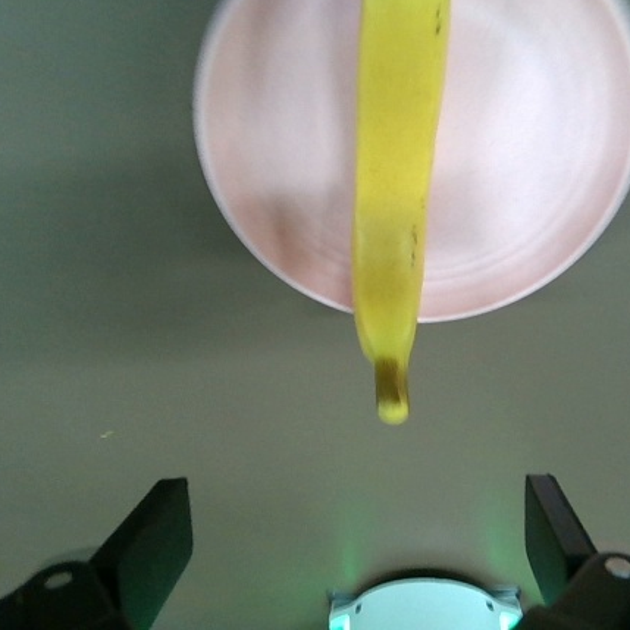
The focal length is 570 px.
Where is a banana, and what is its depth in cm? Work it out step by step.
Pixel: (398, 175)
Opposite edges: (356, 171), (431, 176)
Apparent size = √((431 − 356)² + (176 − 171)²) = 75 px
True size ≈ 3.4 cm
Distance = focal length × true size / apparent size = 570 × 3.4 / 75 = 25.8 cm
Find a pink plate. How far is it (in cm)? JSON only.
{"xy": [539, 147], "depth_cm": 26.8}
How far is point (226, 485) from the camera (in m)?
0.448
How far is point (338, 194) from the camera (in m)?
0.287
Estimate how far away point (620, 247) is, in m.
0.312
